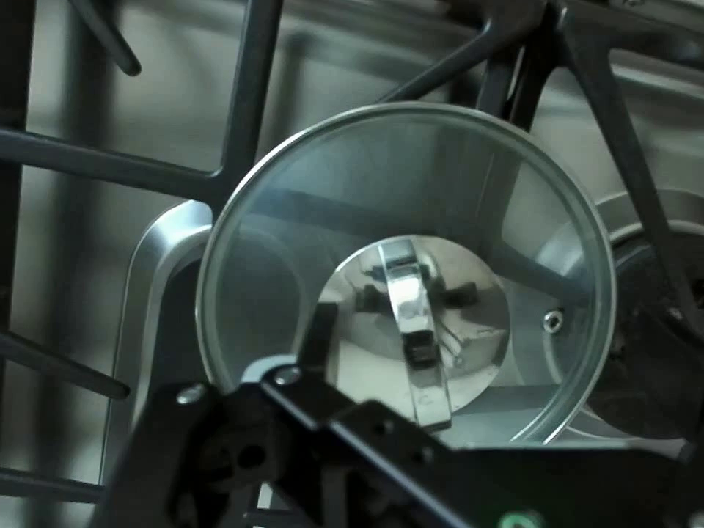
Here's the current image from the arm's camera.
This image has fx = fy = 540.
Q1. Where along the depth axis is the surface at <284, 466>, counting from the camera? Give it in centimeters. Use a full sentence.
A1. The distance between the lens and the surface at <284, 466> is 11.8 centimeters.

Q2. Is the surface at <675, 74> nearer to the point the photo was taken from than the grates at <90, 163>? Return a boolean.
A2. false

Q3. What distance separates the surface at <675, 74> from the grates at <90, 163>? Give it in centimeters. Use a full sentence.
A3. A string stretched from the surface at <675, 74> to the grates at <90, 163> would measure 27.5 centimeters.

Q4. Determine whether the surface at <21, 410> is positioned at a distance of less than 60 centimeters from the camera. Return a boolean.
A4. true

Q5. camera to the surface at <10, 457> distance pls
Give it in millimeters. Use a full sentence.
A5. The surface at <10, 457> is at a depth of 333 millimeters.

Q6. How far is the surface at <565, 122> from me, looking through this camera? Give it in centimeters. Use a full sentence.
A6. The distance between the lens and the surface at <565, 122> is 28.3 centimeters.

